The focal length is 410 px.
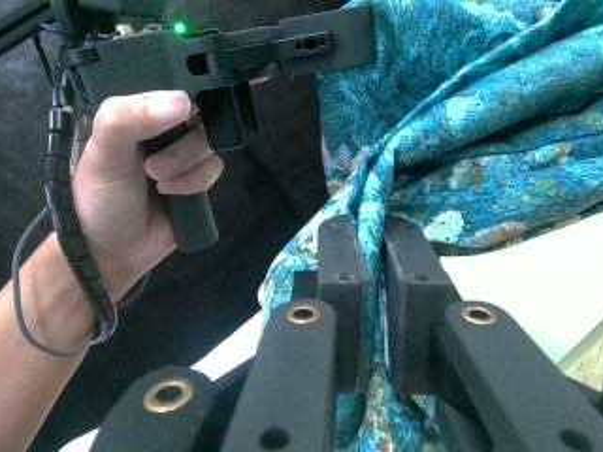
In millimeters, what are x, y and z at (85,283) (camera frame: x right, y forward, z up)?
(-116, 229, -31)

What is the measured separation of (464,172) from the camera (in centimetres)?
12.5

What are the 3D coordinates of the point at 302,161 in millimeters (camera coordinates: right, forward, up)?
(4, 1103, 175)

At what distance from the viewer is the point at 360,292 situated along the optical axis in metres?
0.078

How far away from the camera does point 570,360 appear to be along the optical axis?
0.166 metres

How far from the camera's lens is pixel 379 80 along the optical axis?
17.8 cm

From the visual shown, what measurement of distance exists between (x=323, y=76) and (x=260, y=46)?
0.036 m

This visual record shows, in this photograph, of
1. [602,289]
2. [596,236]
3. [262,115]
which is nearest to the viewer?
[602,289]

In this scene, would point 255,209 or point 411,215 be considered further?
point 255,209

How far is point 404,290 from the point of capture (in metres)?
0.078

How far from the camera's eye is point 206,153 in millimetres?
221

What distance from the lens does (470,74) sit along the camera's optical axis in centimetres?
11.9

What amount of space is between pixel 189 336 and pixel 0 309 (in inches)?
37.73

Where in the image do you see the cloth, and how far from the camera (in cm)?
(498,123), 11.1 cm

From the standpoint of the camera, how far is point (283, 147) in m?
1.072

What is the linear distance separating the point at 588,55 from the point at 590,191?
0.114ft

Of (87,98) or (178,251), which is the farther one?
(178,251)

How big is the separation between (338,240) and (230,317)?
1.136 metres
